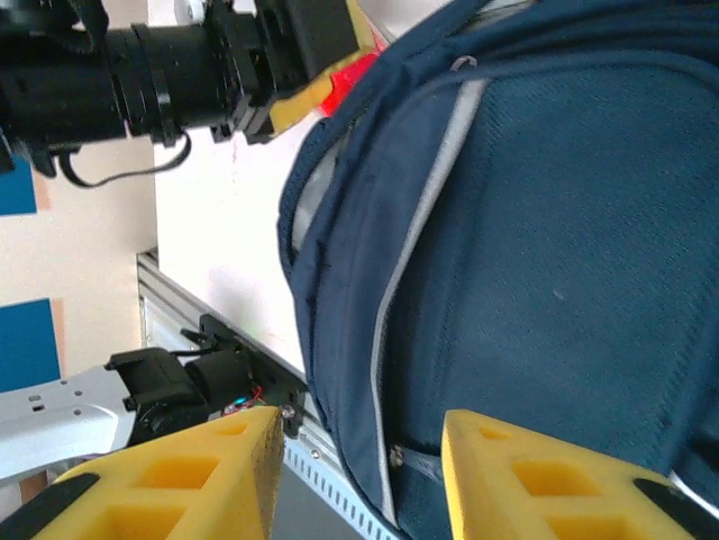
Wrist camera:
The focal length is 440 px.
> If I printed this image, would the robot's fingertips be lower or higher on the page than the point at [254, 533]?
higher
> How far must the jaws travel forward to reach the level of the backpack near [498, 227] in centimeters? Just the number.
11.6
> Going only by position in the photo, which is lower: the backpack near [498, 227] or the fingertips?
the fingertips
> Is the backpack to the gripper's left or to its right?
right
